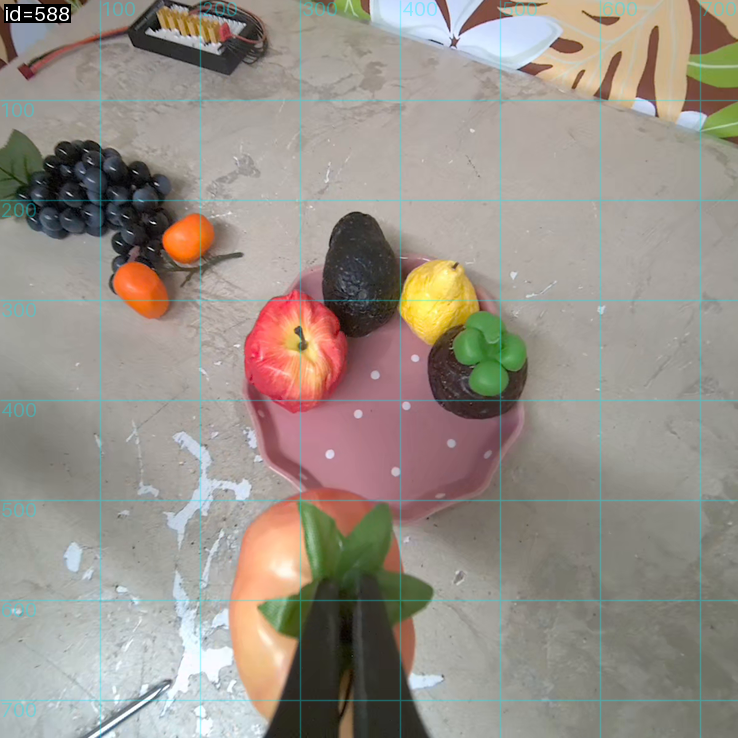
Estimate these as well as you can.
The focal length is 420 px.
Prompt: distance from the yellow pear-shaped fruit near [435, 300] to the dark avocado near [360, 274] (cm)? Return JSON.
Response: {"answer_cm": 5.3}

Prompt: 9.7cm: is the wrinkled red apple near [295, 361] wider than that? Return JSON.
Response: {"answer": false}

